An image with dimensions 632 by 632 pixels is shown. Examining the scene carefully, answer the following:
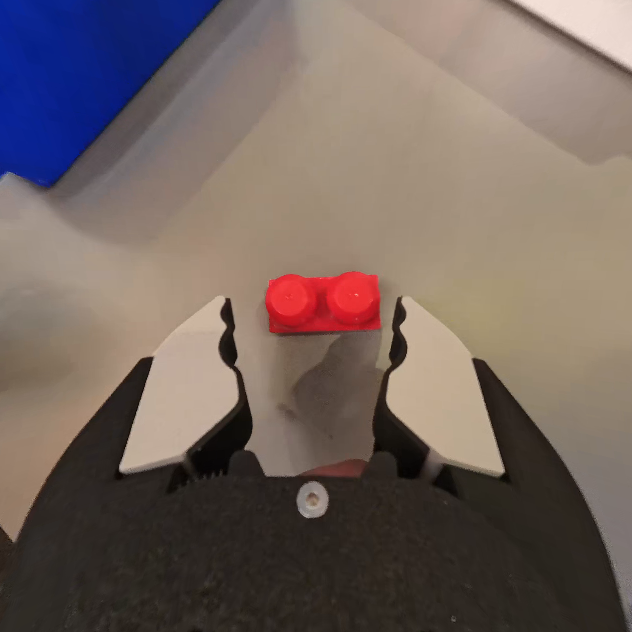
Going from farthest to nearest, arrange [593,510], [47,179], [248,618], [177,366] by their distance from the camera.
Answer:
[47,179]
[593,510]
[177,366]
[248,618]

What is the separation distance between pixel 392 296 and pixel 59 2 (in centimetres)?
24.0

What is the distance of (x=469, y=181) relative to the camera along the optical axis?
17.3cm

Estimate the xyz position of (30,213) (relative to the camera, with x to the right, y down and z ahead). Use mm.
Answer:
(-209, -75, 194)

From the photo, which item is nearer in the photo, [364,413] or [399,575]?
[399,575]

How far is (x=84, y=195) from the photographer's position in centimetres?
19.2

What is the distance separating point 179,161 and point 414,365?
0.687 feet

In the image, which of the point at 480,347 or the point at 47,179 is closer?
the point at 480,347

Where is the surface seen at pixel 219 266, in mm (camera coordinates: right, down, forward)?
(-65, -33, 179)

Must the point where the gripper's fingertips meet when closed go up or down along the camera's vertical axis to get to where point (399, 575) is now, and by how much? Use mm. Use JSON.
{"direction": "down", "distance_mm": 50}

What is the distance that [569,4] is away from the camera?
177mm

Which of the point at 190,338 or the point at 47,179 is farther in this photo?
the point at 47,179

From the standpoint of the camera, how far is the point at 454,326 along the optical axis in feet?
0.534

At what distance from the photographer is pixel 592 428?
15.0 centimetres

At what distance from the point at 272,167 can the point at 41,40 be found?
0.133 metres

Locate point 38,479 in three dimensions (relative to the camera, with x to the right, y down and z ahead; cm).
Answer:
(-17.8, 10.5, 17.1)

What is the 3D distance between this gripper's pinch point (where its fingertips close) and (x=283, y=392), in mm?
65

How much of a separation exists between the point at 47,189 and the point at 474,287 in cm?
30.7

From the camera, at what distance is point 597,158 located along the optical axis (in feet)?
0.549

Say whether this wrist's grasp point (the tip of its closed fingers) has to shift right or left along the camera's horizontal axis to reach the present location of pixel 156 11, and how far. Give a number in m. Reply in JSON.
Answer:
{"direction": "left", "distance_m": 0.104}

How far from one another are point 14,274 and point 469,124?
332 millimetres

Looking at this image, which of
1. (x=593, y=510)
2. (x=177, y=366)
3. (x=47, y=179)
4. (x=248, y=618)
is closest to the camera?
(x=248, y=618)

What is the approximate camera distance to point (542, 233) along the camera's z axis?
16.5cm

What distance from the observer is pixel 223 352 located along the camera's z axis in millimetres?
91

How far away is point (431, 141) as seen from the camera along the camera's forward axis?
0.178 m

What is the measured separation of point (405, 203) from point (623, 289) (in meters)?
0.138

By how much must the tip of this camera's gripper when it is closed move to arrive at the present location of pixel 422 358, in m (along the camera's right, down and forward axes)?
(0.036, 0.024, -0.056)
